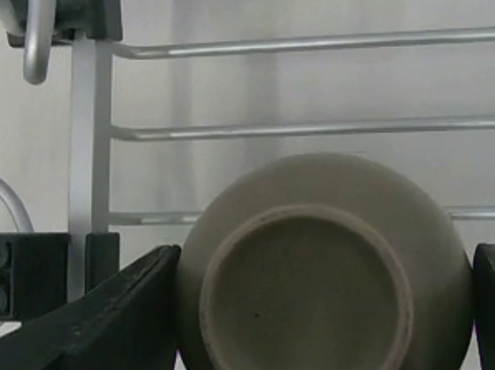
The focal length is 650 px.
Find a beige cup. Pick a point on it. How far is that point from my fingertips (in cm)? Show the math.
Where the fingertips would meet: at (326, 264), depth ≈ 14.9 cm
Beige cup: at (323, 312), depth ≈ 11.7 cm
Forward = object depth - fingertip depth = 11.7 - 14.9 = -3.2 cm
Right of the fingertips ≈ -0.1 cm
Down from the fingertips ≈ 0.5 cm
Total distance = sqrt(forward^2 + right^2 + down^2) = sqrt((-3.2)^2 + (-0.1)^2 + 0.5^2) = 3.2 cm
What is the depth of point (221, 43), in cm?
22.6
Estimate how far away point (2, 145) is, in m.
0.236
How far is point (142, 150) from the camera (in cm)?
22.8
